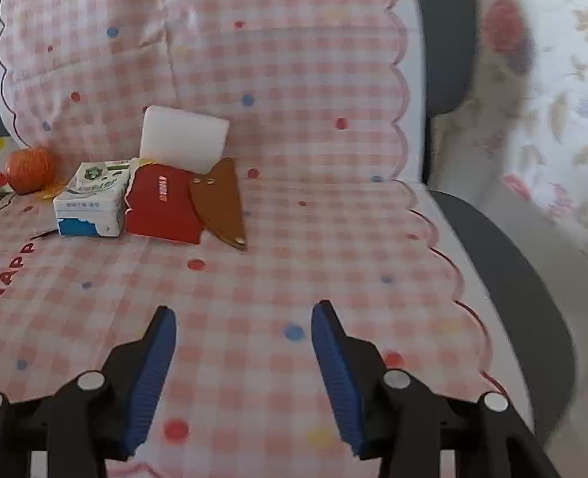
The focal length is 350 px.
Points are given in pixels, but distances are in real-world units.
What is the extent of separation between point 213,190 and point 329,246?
138 mm

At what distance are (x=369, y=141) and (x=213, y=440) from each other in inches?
14.60

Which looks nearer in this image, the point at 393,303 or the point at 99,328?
the point at 99,328

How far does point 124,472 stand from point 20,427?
0.148m

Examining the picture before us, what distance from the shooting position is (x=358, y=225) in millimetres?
359

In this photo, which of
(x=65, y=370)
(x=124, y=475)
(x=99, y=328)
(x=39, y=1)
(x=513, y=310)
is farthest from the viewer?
(x=39, y=1)

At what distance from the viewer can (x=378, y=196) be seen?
1.332 feet

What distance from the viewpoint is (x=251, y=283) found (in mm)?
280

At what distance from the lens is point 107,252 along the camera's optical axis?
0.288 metres

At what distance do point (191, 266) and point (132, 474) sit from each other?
0.173m

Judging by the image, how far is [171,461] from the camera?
165 millimetres

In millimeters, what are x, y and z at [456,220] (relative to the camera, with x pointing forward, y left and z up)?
(365, -184, 20)

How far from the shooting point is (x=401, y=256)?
319 mm

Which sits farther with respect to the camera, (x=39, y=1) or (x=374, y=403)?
(x=39, y=1)

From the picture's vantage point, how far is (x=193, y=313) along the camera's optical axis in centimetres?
24.5

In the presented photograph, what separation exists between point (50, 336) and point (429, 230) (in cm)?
35.9

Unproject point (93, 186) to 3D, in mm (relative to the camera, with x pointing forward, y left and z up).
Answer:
(320, 207, 55)

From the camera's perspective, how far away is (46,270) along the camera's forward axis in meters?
0.255

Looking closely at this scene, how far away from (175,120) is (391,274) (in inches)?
11.52

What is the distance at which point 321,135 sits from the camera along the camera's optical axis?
0.422m

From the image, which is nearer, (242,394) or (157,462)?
(157,462)

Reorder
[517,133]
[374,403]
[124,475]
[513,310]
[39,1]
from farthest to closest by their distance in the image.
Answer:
[517,133], [39,1], [513,310], [124,475], [374,403]

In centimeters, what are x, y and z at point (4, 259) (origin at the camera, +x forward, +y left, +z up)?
(27.1, 29.6, -2.4)
